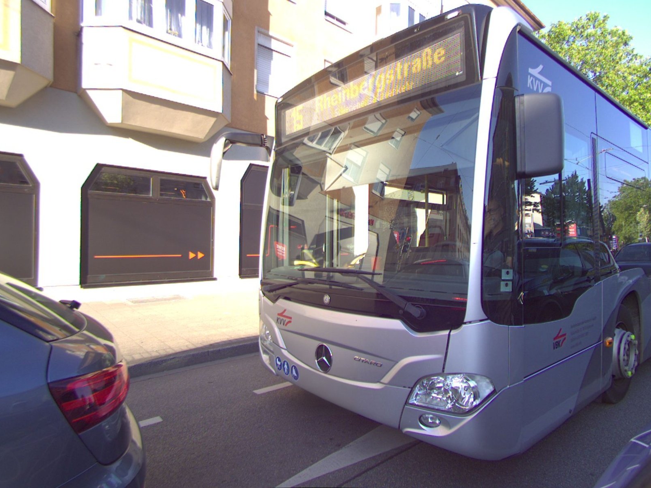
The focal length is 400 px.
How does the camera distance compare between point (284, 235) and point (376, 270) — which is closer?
point (376, 270)

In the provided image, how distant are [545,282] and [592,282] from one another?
1.07ft

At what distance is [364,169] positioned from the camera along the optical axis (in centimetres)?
325

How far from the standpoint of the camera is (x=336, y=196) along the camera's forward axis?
479 cm

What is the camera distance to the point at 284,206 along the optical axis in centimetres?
420

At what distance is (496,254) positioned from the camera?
2422 millimetres

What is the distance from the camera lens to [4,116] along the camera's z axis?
7.15 metres

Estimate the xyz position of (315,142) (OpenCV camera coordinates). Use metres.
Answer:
(-0.09, -0.87, 3.55)

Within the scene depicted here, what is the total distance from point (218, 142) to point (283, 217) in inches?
38.5

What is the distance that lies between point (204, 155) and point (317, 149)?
6.92m

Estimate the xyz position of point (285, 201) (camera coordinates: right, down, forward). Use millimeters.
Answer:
(-420, -437, 4255)

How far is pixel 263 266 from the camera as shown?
3908mm

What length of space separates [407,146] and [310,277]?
123 centimetres

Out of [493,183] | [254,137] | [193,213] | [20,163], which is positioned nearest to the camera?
[493,183]

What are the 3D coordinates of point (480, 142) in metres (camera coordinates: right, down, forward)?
(0.89, -0.56, 2.32)

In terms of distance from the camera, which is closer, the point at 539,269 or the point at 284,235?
the point at 539,269

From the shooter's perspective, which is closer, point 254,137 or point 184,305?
point 254,137

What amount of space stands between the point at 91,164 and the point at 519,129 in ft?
27.0

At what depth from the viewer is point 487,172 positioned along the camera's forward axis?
2296mm

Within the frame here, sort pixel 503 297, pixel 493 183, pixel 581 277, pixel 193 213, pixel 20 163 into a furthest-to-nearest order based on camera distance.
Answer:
1. pixel 193 213
2. pixel 20 163
3. pixel 503 297
4. pixel 581 277
5. pixel 493 183

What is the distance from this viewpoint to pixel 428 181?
587 centimetres

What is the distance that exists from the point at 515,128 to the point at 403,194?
1.56 m

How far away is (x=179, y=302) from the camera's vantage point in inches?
327
